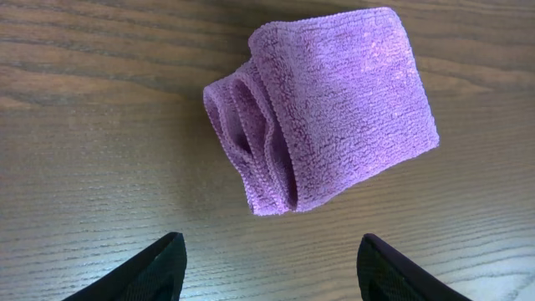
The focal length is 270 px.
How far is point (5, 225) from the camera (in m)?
0.15
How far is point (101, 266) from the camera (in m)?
0.16
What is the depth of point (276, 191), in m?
0.16
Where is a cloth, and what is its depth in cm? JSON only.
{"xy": [320, 115], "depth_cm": 14.8}
